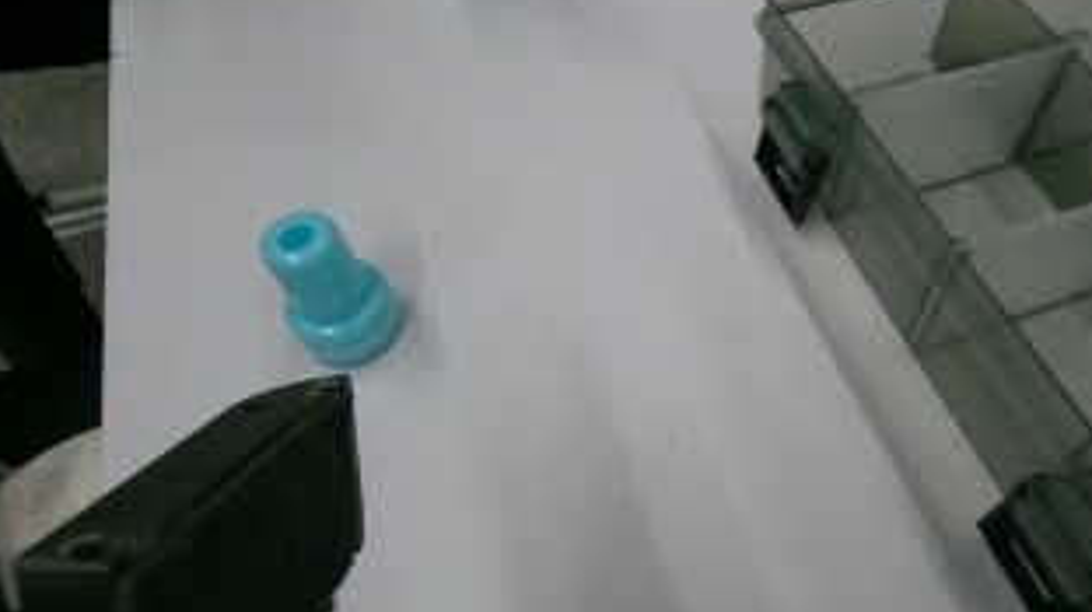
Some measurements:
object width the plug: 2.2 cm
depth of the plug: 17.7 cm
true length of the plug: 4.1 cm
